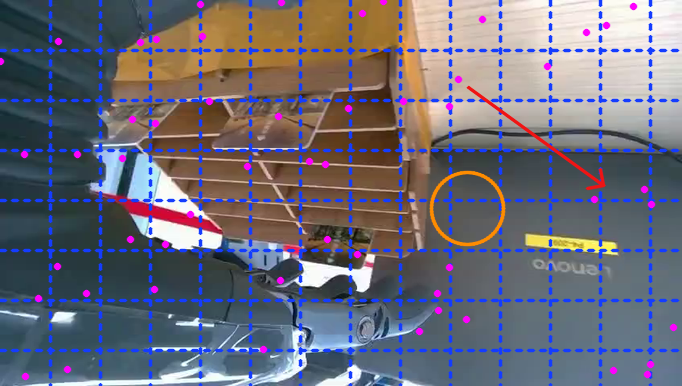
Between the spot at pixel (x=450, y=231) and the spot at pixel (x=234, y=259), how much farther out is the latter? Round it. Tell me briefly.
Close to 41 in.
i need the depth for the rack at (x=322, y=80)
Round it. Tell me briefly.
6 in from the camera.
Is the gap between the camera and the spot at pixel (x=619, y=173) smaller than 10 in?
No.
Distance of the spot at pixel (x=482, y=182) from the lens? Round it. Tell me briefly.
Looks like 14 in.
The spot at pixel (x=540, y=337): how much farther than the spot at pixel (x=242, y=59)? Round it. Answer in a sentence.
I'd say 4 in.
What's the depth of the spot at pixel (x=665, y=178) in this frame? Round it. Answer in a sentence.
I'd estimate 12 in.
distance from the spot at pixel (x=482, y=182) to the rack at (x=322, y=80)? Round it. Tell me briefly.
~10 in
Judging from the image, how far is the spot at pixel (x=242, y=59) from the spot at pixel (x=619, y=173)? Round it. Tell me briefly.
roughly 14 in
